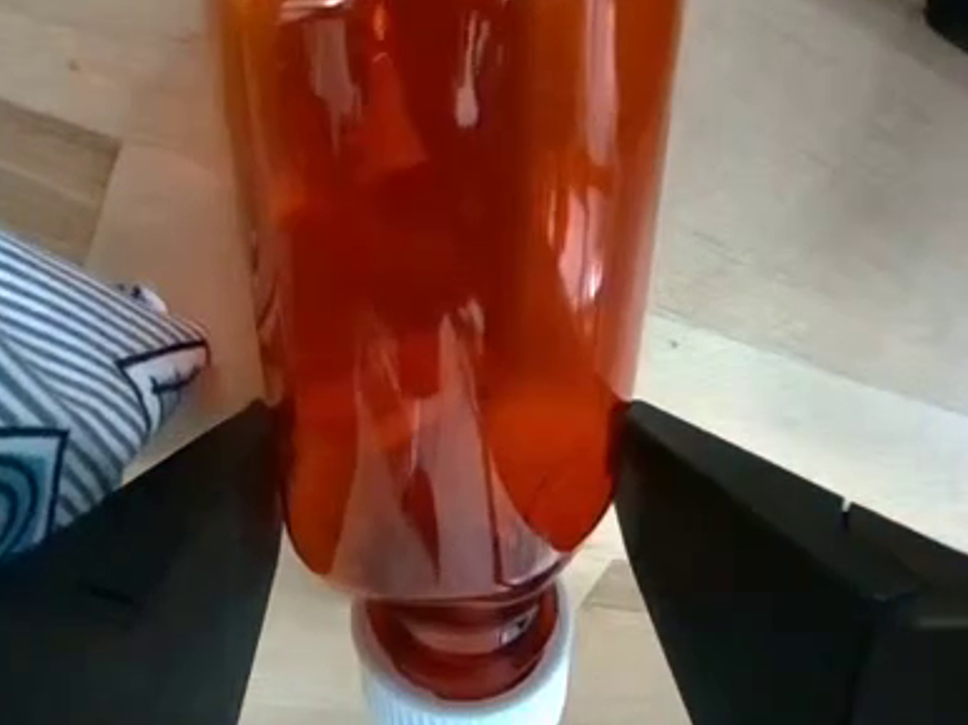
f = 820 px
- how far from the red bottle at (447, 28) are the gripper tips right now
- The gap from the gripper tips to the red bottle at (447, 28) is around 58 mm.
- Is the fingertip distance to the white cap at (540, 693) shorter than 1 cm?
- Nope.
